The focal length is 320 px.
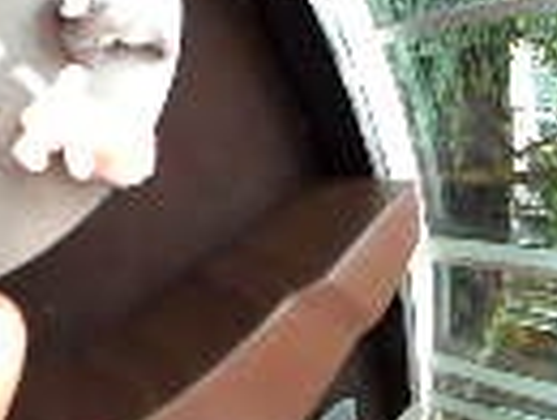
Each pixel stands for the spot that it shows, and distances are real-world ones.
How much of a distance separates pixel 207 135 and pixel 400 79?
832 millimetres

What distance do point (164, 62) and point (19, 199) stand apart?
29.5cm

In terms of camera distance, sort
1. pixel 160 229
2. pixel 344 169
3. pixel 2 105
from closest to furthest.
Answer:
pixel 2 105
pixel 160 229
pixel 344 169

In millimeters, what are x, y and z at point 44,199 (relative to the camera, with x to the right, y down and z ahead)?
(-288, -11, 334)

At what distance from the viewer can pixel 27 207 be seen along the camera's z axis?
318mm

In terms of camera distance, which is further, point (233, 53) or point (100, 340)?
point (233, 53)

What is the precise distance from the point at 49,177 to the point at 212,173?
684mm

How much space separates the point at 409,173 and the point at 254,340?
3.297 ft

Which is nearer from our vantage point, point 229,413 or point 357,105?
point 229,413

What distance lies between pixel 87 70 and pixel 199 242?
69.0 cm

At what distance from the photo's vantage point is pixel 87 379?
0.598m

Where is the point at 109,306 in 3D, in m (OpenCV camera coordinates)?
(-0.447, 0.276, 0.785)

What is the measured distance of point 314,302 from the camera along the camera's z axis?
30.11 inches

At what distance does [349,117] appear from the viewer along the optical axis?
118.0 centimetres

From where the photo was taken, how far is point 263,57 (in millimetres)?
1157

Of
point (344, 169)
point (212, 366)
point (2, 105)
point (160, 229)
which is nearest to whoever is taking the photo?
point (2, 105)

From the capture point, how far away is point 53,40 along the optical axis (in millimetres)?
322

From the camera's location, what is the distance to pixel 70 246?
0.712m

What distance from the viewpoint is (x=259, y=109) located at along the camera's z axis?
1.143m

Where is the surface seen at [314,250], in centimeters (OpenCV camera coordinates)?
(9.8, 10.6, 87.0)

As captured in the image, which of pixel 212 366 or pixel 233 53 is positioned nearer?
pixel 212 366

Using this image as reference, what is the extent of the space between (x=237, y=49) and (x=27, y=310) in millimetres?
1070

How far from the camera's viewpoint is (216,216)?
1.026 meters
